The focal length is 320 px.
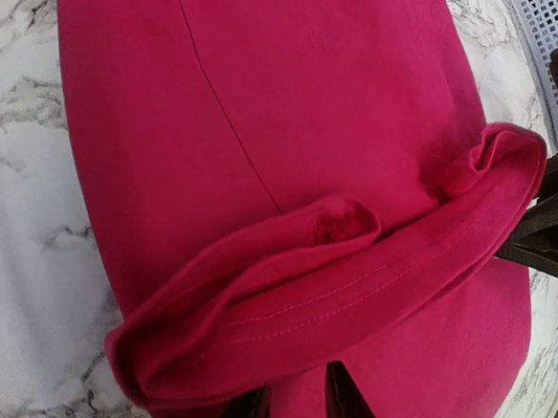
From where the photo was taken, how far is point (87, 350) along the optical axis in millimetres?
97

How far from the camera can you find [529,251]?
14.5 cm

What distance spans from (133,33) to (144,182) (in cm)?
5.8

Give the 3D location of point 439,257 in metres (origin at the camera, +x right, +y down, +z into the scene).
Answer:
(0.071, 0.022, 0.130)

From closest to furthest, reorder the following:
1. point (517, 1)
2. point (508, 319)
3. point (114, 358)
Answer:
point (114, 358), point (508, 319), point (517, 1)

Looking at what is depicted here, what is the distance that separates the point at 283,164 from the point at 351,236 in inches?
1.63

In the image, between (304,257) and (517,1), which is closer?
(304,257)

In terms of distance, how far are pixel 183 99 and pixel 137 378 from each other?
0.098 meters

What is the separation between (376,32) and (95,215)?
0.529 ft

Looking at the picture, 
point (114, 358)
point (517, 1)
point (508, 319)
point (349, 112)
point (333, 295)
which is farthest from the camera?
point (517, 1)

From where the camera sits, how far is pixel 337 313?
0.374 feet

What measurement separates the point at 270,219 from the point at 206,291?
3.4 cm

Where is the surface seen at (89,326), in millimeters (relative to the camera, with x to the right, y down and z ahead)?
(-69, 42, 98)

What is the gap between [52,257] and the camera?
9.5 cm

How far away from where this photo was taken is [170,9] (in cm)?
10.8

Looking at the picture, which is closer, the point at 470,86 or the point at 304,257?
the point at 304,257

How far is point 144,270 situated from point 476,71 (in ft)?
0.929

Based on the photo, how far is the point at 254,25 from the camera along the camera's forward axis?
0.124 metres

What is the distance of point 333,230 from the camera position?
13.0 centimetres

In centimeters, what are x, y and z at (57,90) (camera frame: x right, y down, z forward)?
(-8.5, -4.5, 9.8)

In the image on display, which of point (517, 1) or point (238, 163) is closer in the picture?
point (238, 163)

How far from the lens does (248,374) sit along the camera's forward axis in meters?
0.092

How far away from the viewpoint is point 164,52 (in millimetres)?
107
